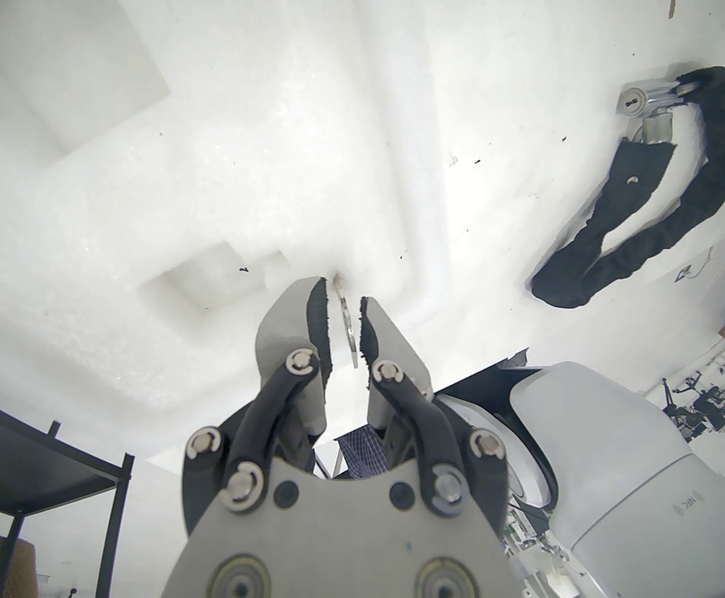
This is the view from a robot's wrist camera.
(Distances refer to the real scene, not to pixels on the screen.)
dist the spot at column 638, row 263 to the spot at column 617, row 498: 11.0 inches
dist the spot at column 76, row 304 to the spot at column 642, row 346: 149.1 inches
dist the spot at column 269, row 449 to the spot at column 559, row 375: 20.3 inches
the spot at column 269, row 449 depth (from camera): 2.6 inches
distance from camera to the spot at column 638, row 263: 9.5 inches
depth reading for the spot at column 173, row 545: 72.1 inches
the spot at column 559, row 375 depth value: 16.7 inches
